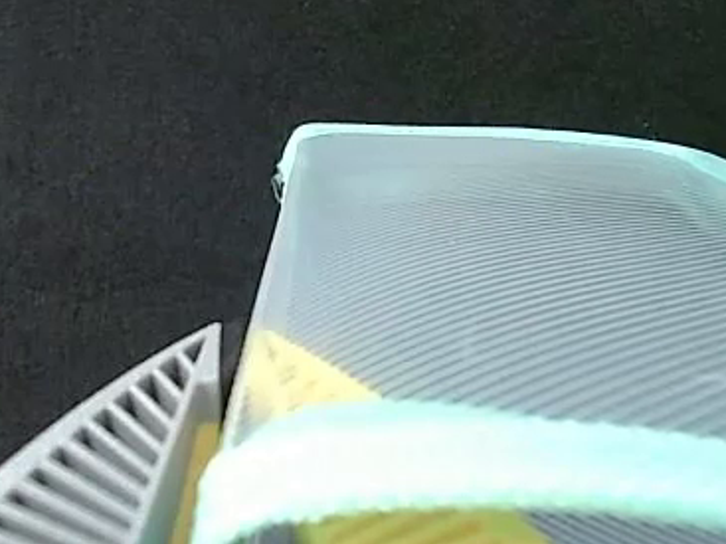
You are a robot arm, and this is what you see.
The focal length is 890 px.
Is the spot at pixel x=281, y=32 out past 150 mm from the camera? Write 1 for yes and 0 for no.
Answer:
1
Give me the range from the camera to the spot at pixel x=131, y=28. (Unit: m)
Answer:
0.275 m.
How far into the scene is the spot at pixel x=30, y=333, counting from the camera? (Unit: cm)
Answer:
24.6 cm.
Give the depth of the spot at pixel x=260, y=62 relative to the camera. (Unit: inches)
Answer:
10.6 in.
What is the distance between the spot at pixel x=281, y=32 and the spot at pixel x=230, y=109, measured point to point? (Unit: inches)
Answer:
1.2 in.
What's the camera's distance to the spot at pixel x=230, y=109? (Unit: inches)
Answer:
10.4 in.
